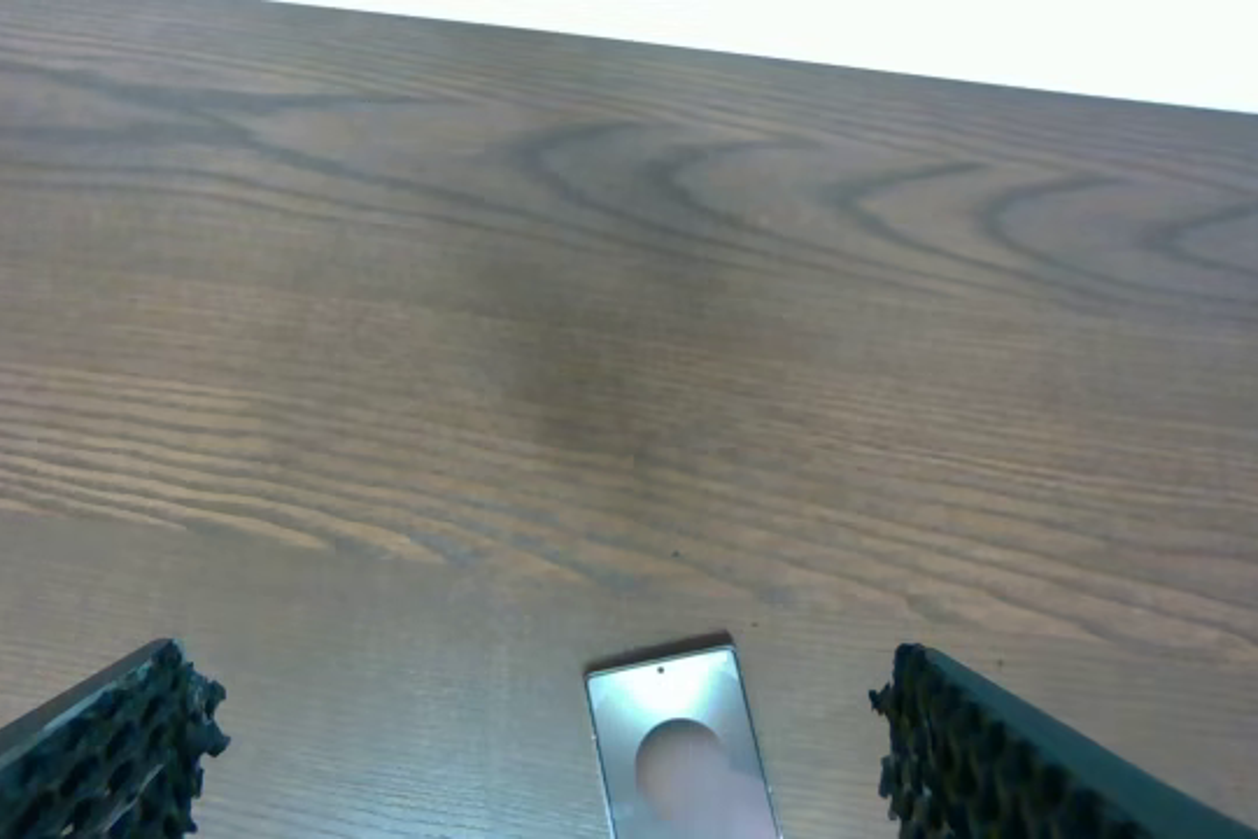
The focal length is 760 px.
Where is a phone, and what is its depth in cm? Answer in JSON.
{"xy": [669, 711], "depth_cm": 36.5}
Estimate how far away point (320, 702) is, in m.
0.370
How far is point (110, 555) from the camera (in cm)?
38.9
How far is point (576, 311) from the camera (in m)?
0.439
